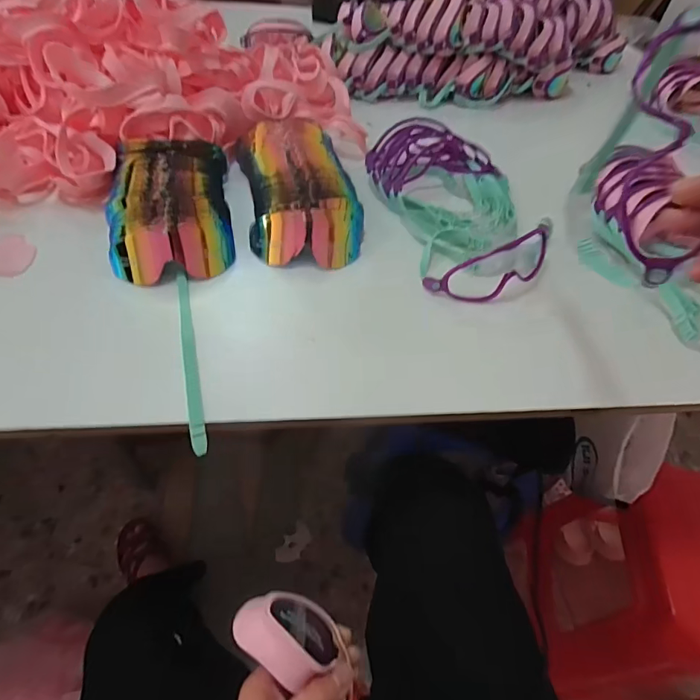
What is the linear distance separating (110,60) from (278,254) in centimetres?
35.2

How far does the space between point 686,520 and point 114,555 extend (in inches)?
42.27

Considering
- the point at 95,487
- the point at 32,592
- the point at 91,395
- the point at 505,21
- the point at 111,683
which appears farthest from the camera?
the point at 95,487

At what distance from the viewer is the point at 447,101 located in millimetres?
821

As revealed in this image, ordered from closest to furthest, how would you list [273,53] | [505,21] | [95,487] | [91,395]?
1. [91,395]
2. [273,53]
3. [505,21]
4. [95,487]

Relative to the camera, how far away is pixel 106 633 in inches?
19.79

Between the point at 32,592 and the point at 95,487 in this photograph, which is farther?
the point at 95,487

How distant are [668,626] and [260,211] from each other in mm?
769

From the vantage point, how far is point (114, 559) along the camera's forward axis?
97.4cm

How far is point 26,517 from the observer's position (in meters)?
1.036

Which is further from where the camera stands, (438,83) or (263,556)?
(263,556)

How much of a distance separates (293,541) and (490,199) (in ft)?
2.815

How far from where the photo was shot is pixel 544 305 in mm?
482

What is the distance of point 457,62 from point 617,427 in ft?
2.274

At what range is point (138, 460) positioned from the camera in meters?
1.036

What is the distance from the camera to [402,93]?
819 millimetres

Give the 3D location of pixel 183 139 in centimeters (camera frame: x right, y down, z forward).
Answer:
(-21.6, -27.3, 57.4)

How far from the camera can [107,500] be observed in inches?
43.58

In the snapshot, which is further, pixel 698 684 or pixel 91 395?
pixel 698 684

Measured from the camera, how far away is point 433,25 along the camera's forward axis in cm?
77.3

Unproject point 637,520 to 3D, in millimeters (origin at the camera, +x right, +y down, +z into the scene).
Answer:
(429, 254, 658)

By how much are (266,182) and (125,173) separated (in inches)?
6.79

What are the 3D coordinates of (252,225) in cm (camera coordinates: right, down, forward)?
(-11.7, -15.0, 53.0)
